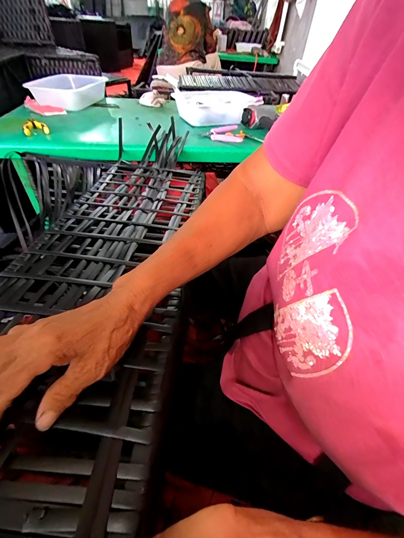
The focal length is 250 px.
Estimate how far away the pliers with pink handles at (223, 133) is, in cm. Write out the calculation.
Edges: (201, 135), (245, 135)
Actual span ≈ 13.8 cm
Span in pixels = 245 - 201 = 44 px
Distance = focal length × actual span / span in pixels = 250 × 13.8 / 44 = 78.4 cm
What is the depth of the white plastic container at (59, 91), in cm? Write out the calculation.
Edges: (23, 86), (105, 86)
Actual span ≈ 30.3 cm
Span in pixels = 105 - 23 = 82 px
Distance = focal length × actual span / span in pixels = 250 × 30.3 / 82 = 92.4 cm
